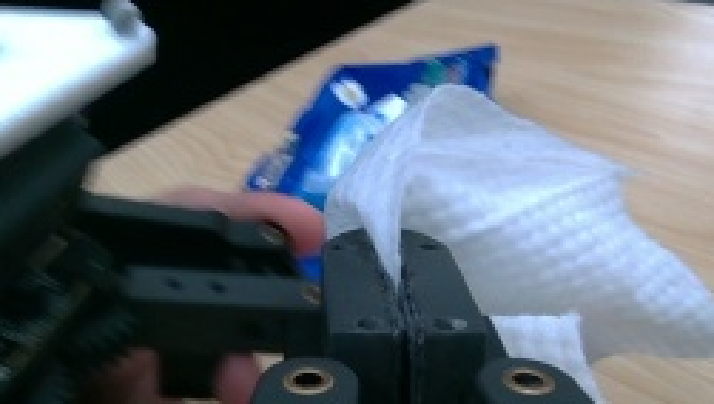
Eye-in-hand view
Estimate the distance that separates the crumpled white tissue at (533,237) and the point at (379,359). A rough figure will do.
Answer:
About 0.05 m, straight-line.
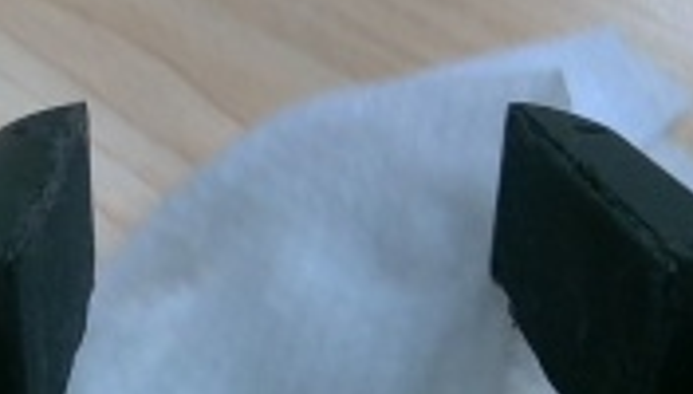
Estimate the distance that separates the point at (167,301) and the point at (691,340). A rough figure will do.
Answer:
About 0.07 m, straight-line.
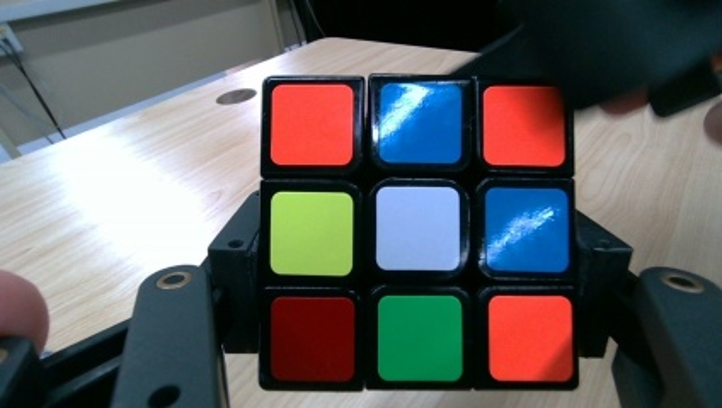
Estimate the distance that separates the point at (104,225) and the point at (300,298). A rough figure will do.
Answer:
About 0.26 m, straight-line.
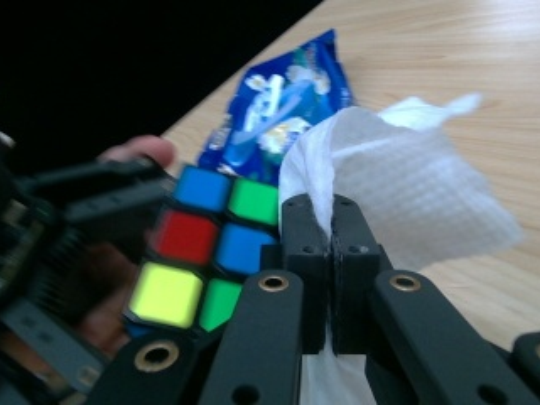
Estimate the distance that separates the scrambled colour cube at (208,248) and the white wipe at (400,191). A rough figure will do.
Answer:
About 0.08 m, straight-line.
